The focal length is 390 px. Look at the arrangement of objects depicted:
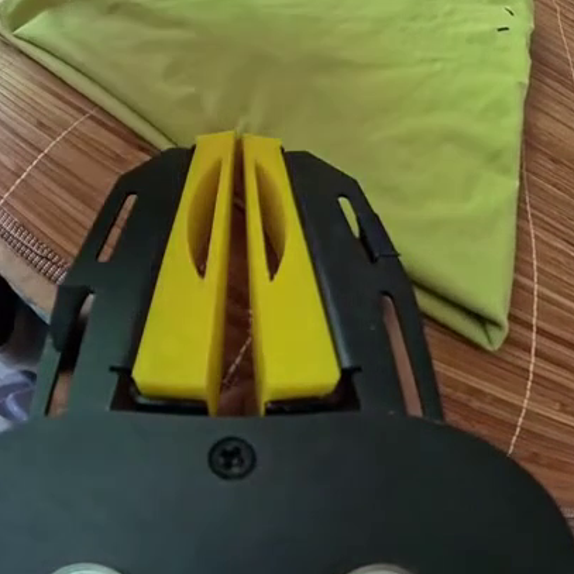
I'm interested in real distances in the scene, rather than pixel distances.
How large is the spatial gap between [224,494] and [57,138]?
0.164m

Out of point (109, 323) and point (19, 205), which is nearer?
point (109, 323)

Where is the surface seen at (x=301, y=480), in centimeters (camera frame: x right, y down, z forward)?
(0.2, 2.7, 5.3)

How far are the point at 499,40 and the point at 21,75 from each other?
36.3 centimetres

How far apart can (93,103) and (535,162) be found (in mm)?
280

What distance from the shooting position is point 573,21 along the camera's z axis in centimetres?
35.0

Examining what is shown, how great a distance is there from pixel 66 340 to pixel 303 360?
4.4 centimetres

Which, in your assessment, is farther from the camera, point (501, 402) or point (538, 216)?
point (538, 216)

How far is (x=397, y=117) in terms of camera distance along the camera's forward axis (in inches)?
7.96

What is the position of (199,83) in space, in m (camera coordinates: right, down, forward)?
(-0.043, -0.098, 0.172)

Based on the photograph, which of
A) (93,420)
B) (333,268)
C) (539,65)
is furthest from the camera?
(539,65)

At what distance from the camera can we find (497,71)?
25.3 centimetres

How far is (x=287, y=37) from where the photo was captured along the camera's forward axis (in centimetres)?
20.9

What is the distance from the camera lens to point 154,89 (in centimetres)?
16.1

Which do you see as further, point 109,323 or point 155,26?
point 155,26

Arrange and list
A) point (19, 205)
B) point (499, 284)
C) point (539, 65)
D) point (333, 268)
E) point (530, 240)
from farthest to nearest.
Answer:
point (539, 65) → point (530, 240) → point (499, 284) → point (19, 205) → point (333, 268)

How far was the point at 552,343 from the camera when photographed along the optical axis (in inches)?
6.62

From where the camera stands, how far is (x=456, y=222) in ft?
0.581

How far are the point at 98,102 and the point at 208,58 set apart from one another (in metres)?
0.066

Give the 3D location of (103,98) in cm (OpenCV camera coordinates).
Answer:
(-8.8, -8.6, 15.7)

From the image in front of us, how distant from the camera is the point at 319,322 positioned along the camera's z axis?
0.076 metres

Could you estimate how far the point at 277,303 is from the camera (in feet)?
0.253

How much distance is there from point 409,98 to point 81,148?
0.188 m
